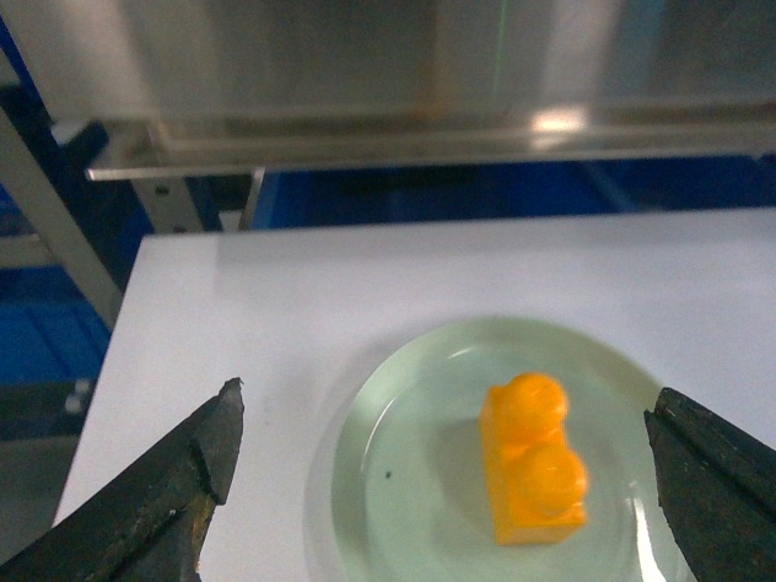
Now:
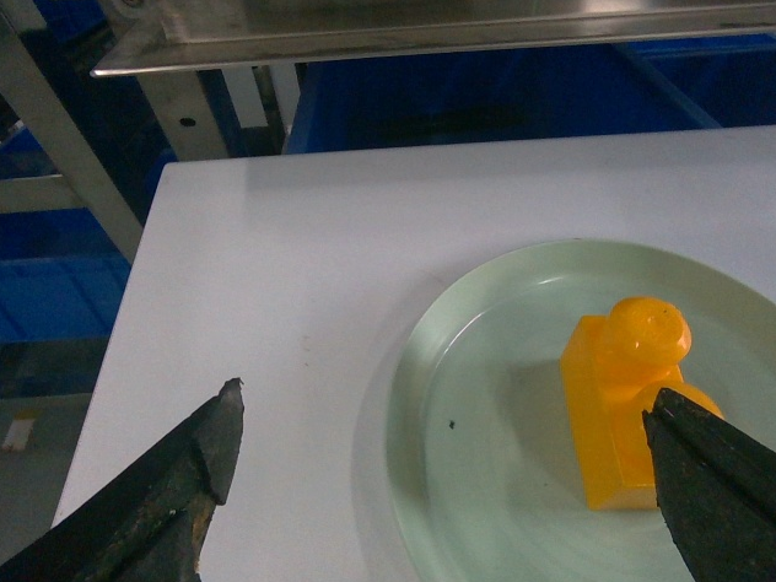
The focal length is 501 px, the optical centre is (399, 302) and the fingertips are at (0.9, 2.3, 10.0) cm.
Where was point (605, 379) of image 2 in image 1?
[505, 438]
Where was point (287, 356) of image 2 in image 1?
[249, 416]
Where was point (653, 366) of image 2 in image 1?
[539, 429]
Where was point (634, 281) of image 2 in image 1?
[540, 352]
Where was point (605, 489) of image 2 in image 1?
[507, 527]
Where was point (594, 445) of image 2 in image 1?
[499, 491]
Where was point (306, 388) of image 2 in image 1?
[266, 444]
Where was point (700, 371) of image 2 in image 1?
[582, 428]
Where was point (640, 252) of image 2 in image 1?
[545, 329]
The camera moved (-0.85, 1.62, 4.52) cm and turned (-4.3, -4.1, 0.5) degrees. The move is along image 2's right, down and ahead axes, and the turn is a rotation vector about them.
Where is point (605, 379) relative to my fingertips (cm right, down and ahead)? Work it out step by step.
Same point in image 1: (505, 438)
Lens distortion: small
Without the rotation = (505, 438) rotated by (4.3, 4.1, -0.5) degrees = (542, 399)
Parallax in x = 542 - 605 = -63 px
Pixels from centre = 542 - 399 = 143 px
Depth = (focal length × move right - pixels from centre × move ahead) / parallax = (501 × (-0.85) - 143 × 4.52) / (-63) = (-425.85 - 646.36) / (-63) = -1072.21 / (-63) = 17.0 cm
Right of the camera = (x - centre x) × depth / focal length = (605 - 399) × 17.0 / 501 = 7.0 cm
Down from the camera = (y - centre y) × depth / focal length = (379 - 302) × 17.0 / 501 = 2.6 cm
From the fingertips = (right, down, depth) - fingertips = (7.0, 2.6, 17.0) - (0.9, 2.3, 10.0) = (6.1, 0.3, 7.0) cm
Between the fingers? no
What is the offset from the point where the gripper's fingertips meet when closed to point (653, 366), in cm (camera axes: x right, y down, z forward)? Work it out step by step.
Same point in image 1: (539, 429)
Lens distortion: small
Without the rotation = (539, 429) rotated by (4.3, 4.1, -0.5) degrees = (577, 391)
Parallax in x = 577 - 653 = -76 px
Pixels from centre = 577 - 399 = 178 px
Depth = (focal length × move right - pixels from centre × move ahead) / parallax = (501 × (-0.85) - 178 × 4.52) / (-76) = (-425.85 - 804.56) / (-76) = -1230.41 / (-76) = 16.2 cm
Right of the camera = (x - centre x) × depth / focal length = (653 - 399) × 16.2 / 501 = 8.2 cm
Down from the camera = (y - centre y) × depth / focal length = (366 - 302) × 16.2 / 501 = 2.1 cm
From the fingertips = (right, down, depth) - fingertips = (8.2, 2.1, 16.2) - (0.9, 2.3, 10.0) = (7.3, -0.2, 6.2) cm
Between the fingers? no
